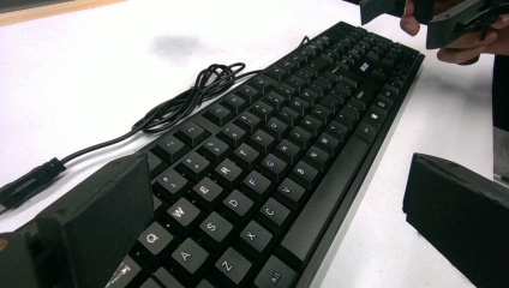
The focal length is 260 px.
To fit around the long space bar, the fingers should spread 0.7in.
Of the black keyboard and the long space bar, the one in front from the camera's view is the long space bar.
